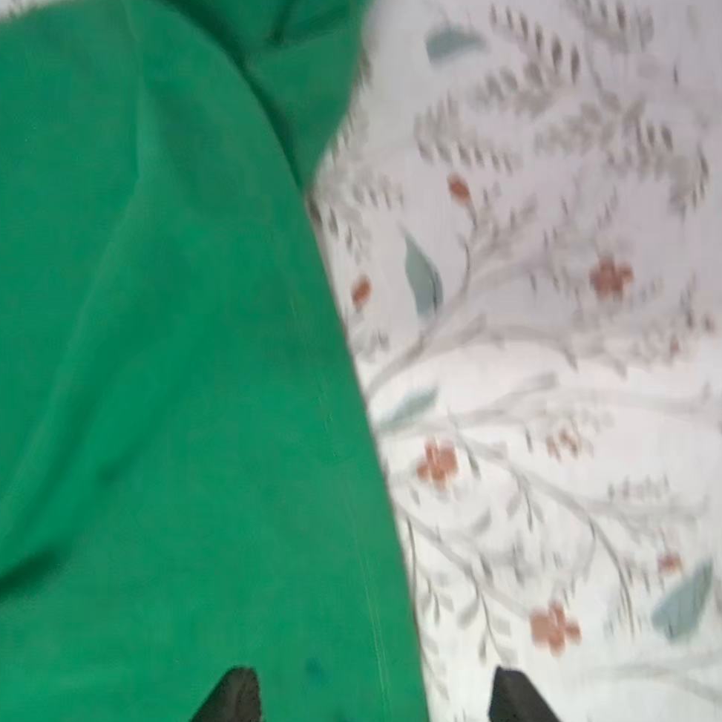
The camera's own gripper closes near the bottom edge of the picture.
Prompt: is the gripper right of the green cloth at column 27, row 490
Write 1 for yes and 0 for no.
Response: 1

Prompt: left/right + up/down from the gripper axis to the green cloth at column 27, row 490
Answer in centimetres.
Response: You'd move 14.2 cm left and 3.1 cm down.

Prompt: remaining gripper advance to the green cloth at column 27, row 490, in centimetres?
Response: Roughly 11.0 cm ahead of the tips.

